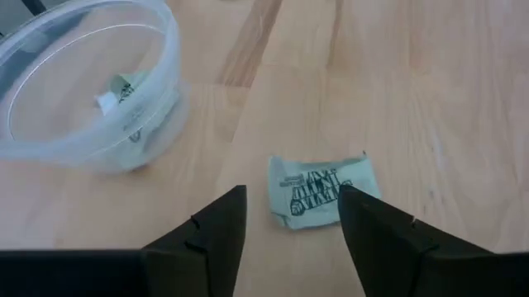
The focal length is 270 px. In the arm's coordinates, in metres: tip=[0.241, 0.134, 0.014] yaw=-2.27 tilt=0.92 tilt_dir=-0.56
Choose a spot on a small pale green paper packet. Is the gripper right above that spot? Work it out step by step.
Small pale green paper packet: pixel (303, 182)
Going straight down, the gripper lands at: (296, 212)
Offset right in the image ≈ 0.004 m
Offset up in the image ≈ 0.015 m
Image right, in the arm's axes = (cos(yaw), sin(yaw)) = (cos(-2.27), sin(-2.27)) = (-0.644, -0.765)
Image up, in the arm's axes = (-sin(yaw), cos(yaw)) = (0.765, -0.644)
Move = offset right * image right + offset up * image up = 0.004 * (-0.644, -0.765) + 0.015 * (0.765, -0.644) = (0.009, -0.013) m
Target = tip + move = (0.241, 0.134) + (0.009, -0.013) = (0.250, 0.121) m
Length of the move = sqrt(0.009^2 + (-0.013)^2) = 0.016 m
Lined up (within 0.02 m)? 0.016 < 0.02, so yes
